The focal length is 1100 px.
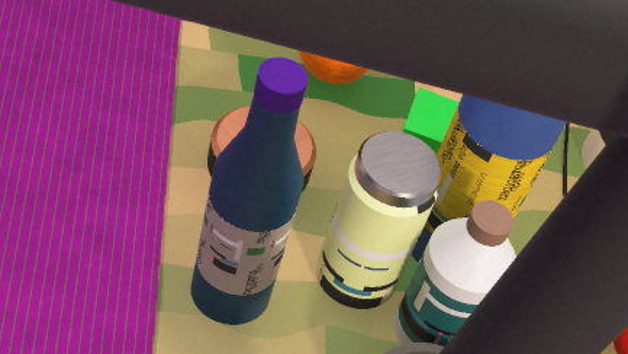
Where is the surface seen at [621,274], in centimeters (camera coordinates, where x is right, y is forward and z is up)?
(10.5, 36.8, -3.3)

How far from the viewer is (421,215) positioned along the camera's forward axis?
29.94 inches

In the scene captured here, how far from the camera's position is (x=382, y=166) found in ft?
2.465

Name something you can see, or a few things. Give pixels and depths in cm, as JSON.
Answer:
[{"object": "bottle", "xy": [456, 274], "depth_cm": 75.1}, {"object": "jar", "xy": [377, 219], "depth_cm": 75.7}]

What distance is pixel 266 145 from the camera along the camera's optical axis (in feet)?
2.250

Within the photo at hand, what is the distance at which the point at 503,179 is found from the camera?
786mm

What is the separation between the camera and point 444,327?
2.582 ft

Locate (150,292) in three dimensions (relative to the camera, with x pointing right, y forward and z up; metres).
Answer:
(-0.267, 1.818, -0.189)

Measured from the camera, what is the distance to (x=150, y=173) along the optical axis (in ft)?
6.486

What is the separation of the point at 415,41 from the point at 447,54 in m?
0.011

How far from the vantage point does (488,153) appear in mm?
771

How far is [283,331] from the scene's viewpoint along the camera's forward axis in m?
0.820
